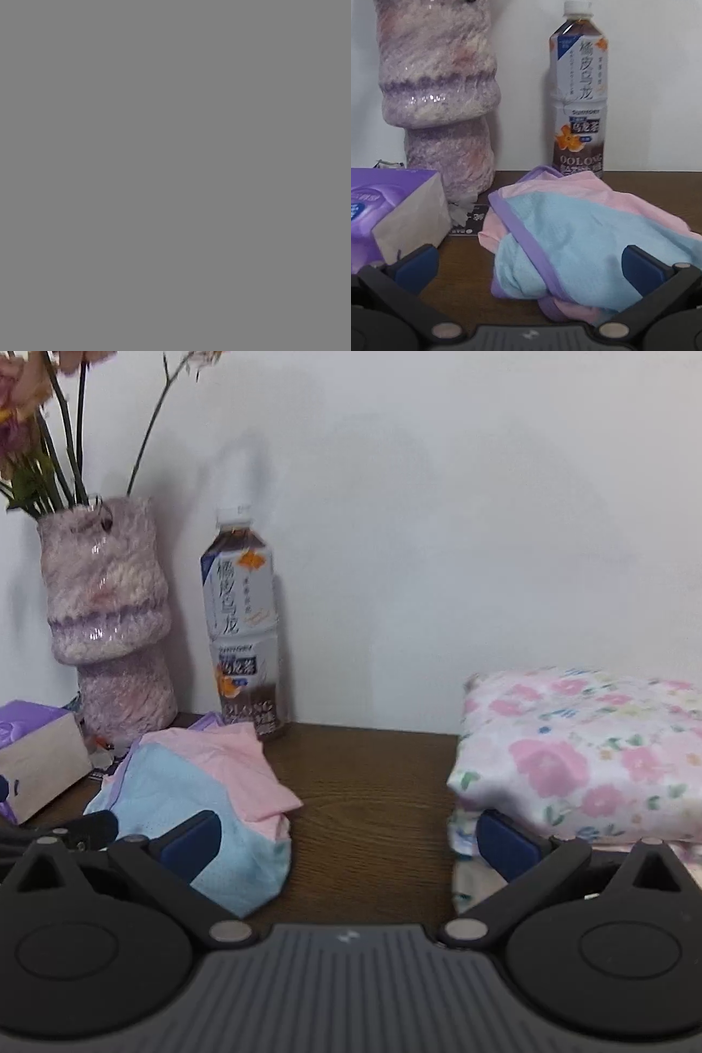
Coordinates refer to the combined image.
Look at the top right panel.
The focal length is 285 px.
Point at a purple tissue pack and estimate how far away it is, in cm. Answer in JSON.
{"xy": [359, 217], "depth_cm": 16.3}
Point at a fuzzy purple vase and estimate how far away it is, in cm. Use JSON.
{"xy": [440, 87], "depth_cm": 24.1}
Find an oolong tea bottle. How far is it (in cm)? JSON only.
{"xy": [579, 87], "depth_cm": 27.6}
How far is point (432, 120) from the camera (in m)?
0.249
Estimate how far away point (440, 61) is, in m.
0.229
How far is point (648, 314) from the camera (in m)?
0.066
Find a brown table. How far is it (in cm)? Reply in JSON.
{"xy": [463, 290], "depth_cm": 20.0}
